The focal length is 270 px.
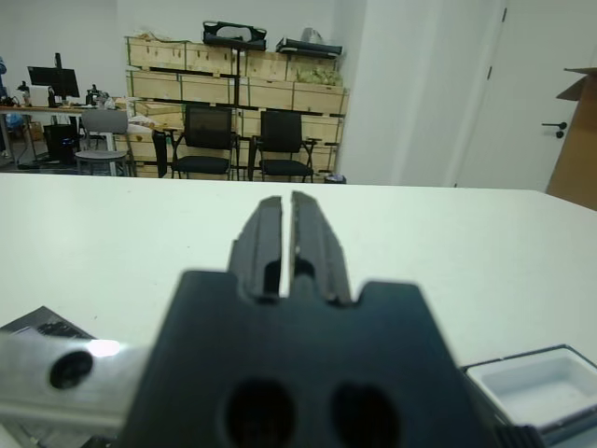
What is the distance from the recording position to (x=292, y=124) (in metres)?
2.328

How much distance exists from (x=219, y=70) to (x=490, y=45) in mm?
2190

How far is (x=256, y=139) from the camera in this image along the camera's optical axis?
227.9 cm

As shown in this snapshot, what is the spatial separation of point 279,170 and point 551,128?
6.079ft

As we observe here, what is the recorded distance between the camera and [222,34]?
2.207 m

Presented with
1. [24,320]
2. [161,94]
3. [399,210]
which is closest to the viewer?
[24,320]

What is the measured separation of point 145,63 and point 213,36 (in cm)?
60.8

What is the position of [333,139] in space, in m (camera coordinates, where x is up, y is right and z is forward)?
(0.802, 0.452, 2.554)

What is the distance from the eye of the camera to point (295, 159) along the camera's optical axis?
2.549 meters

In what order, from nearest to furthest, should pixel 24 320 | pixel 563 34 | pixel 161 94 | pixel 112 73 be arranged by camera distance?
1. pixel 24 320
2. pixel 563 34
3. pixel 161 94
4. pixel 112 73

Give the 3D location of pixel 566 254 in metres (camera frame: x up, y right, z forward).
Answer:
(-0.044, 0.430, 0.408)

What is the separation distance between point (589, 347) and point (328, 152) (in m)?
2.494

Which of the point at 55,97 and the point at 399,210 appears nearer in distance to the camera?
the point at 399,210

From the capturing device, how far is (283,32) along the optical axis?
8.510 ft

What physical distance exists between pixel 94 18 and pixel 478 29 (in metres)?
3.588

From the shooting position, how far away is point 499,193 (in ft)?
2.241

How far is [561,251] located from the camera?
16.42 inches

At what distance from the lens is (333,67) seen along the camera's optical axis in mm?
2486

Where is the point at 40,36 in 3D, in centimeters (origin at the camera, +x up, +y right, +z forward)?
(200.7, -259.3, 279.5)

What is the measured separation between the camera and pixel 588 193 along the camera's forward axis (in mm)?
1230

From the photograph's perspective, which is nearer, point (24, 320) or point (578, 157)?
point (24, 320)

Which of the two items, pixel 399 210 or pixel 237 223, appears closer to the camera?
pixel 237 223

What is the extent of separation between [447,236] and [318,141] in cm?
226.5
